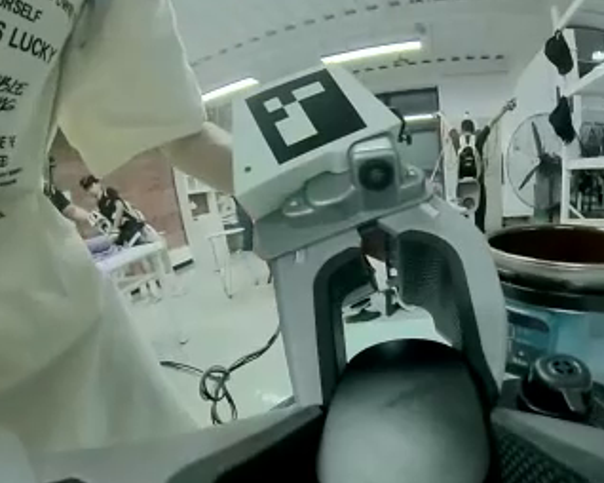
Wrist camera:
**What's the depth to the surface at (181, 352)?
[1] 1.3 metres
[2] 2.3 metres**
2

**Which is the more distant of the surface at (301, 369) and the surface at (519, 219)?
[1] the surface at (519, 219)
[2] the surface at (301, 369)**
1

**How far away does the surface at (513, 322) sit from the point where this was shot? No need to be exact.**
0.2 metres

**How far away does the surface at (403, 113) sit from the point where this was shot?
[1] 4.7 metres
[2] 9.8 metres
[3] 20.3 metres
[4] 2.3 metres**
1

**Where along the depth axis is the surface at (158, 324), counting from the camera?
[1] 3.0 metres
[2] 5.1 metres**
1

